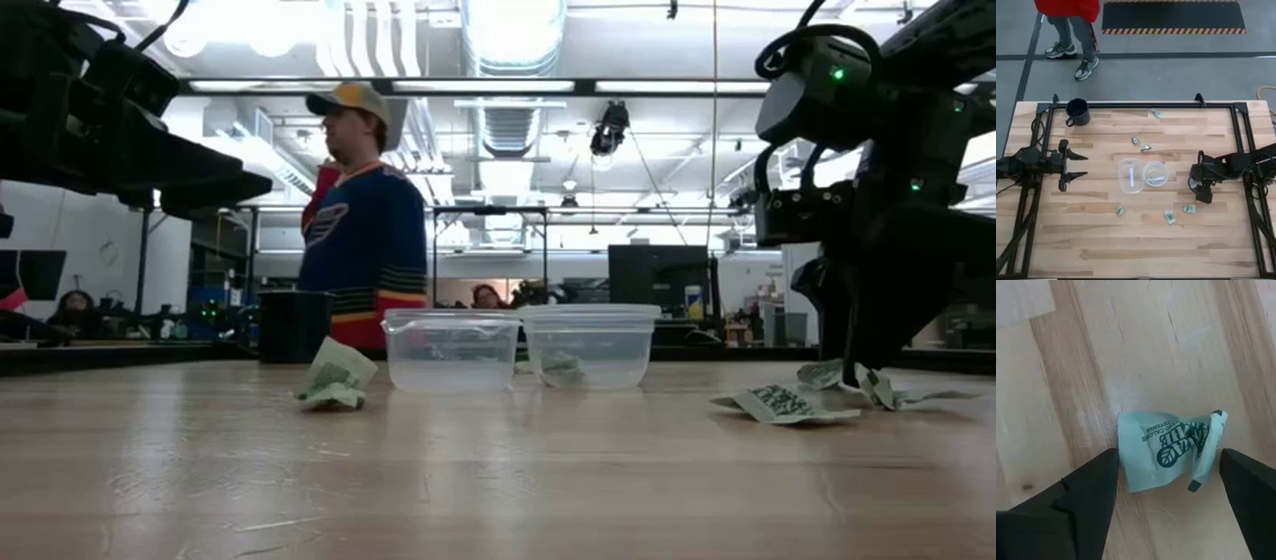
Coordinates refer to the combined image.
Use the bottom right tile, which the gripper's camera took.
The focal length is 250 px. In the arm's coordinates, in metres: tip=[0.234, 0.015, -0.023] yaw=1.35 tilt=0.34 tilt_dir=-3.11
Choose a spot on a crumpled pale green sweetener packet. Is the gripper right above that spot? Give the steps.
Crumpled pale green sweetener packet: at (1171, 455)
Where the gripper would land: (1176, 462)
Gap right in the image ≈ -0.003 m
Gap up in the image ≈ 0.003 m
Image right, in the arm's axes = (cos(yaw), sin(yaw)) = (cos(1.35), sin(1.35)) = (0.219, 0.976)
Image up, in the arm's axes = (-sin(yaw), cos(yaw)) = (-0.976, 0.219)
Move = gap right * image right + gap up * image up = -0.003 * (0.219, 0.976) + 0.003 * (-0.976, 0.219) = (-0.004, -0.002) m
Goal = tip + move = (0.234, 0.015) + (-0.004, -0.002) = (0.230, 0.013) m
Length of the move = sqrt((-0.004)^2 + (-0.002)^2) = 0.004 m
Lined up (within 0.02 m)? 0.004 < 0.02, so yes
